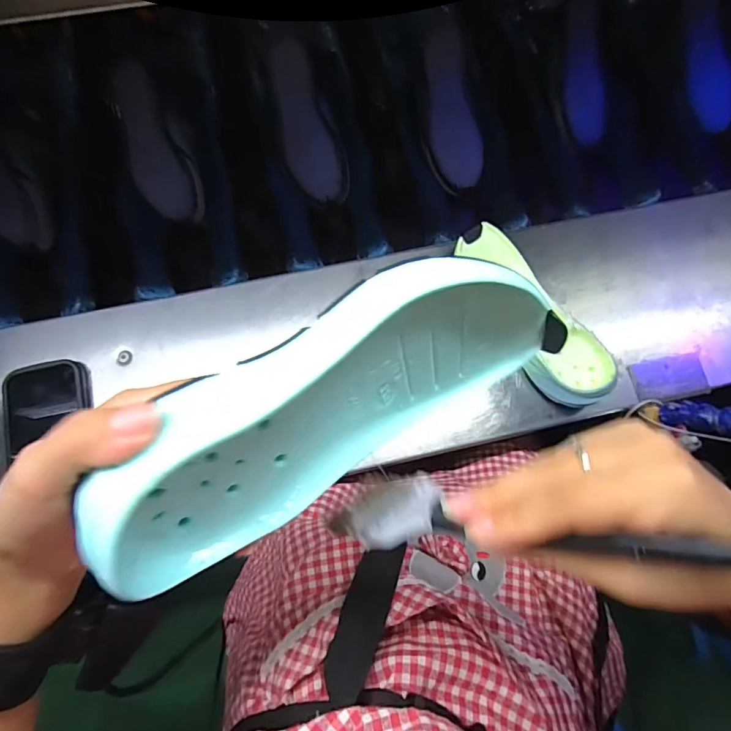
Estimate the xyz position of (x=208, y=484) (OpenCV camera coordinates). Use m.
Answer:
(-0.065, 0.049, 0.190)

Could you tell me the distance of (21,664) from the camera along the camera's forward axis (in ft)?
0.68

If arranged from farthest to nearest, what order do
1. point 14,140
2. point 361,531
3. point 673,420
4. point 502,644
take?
point 14,140 > point 673,420 > point 502,644 > point 361,531

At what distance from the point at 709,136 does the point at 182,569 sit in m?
0.84

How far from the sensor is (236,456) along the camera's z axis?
19.0 centimetres

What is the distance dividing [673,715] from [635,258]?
98.5 centimetres

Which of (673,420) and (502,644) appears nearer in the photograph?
(502,644)

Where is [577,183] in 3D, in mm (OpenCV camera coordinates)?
(293, -252, 634)

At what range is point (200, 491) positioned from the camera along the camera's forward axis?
0.620 feet

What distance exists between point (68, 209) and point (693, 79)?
881mm

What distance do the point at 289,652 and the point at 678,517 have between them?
28.7cm

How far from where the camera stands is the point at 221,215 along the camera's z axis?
0.59 meters

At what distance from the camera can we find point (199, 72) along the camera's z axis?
0.65m

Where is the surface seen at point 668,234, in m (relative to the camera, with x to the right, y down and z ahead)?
(0.378, -0.163, 0.570)

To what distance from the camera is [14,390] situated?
472 millimetres

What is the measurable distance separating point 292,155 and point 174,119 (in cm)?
15.3

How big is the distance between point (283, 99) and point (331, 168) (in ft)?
0.33

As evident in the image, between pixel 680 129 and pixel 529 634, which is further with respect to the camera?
pixel 680 129

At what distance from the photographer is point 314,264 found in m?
0.59

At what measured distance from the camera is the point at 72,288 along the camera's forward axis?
1.963ft

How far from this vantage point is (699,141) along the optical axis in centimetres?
65.4

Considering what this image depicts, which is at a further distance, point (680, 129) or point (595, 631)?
point (680, 129)

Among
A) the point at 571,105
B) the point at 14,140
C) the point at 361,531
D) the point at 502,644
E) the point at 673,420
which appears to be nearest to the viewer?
the point at 361,531
